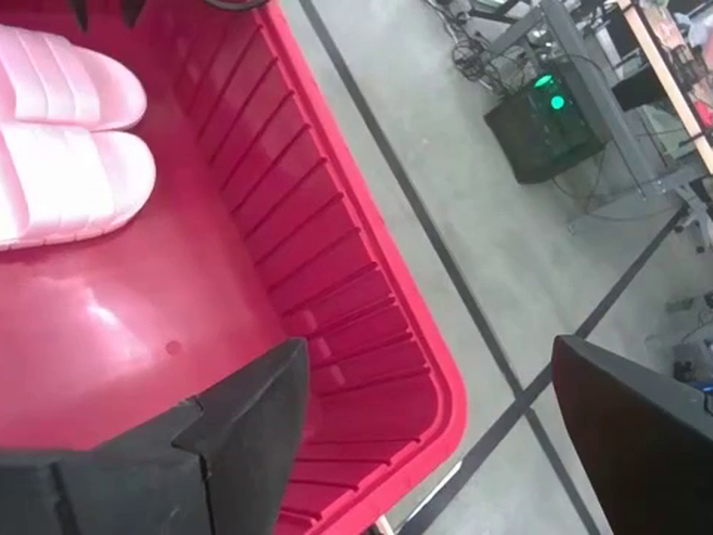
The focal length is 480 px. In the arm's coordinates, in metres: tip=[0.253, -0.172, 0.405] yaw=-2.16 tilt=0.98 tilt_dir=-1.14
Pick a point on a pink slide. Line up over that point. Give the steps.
Pink slide: at (49, 185)
Going straight down, the gripper lands at: (96, 449)
Gap right in the image ~ -0.089 m
Gap up in the image ~ 0.200 m
Image right, in the arm's axes = (cos(yaw), sin(yaw)) = (cos(-2.16), sin(-2.16)) = (-0.556, -0.831)
Image up, in the arm's axes = (-sin(yaw), cos(yaw)) = (0.831, -0.556)
Move = gap right * image right + gap up * image up = -0.089 * (-0.556, -0.831) + 0.200 * (0.831, -0.556) = (0.216, -0.037) m
New position = tip + move = (0.253, -0.172) + (0.216, -0.037) = (0.469, -0.209) m
Distance to move = sqrt(0.216**2 + (-0.037)**2) = 0.219 m
Lined up to begin with (within 0.02 m)? 0.219 >= 0.02, so no
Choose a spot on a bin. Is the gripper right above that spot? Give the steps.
Bin: at (69, 335)
Going straight down, the gripper lands at: (96, 449)
Gap right in the image ~ -0.043 m
Gap up in the image ~ 0.093 m
Image right, in the arm's axes = (cos(yaw), sin(yaw)) = (cos(-2.16), sin(-2.16)) = (-0.556, -0.831)
Image up, in the arm's axes = (-sin(yaw), cos(yaw)) = (0.831, -0.556)
Move = gap right * image right + gap up * image up = -0.043 * (-0.556, -0.831) + 0.093 * (0.831, -0.556) = (0.101, -0.016) m
New position = tip + move = (0.253, -0.172) + (0.101, -0.016) = (0.354, -0.188) m
Distance to move = sqrt(0.101**2 + (-0.016)**2) = 0.102 m
Lined up (within 0.02 m)? 0.102 >= 0.02, so no
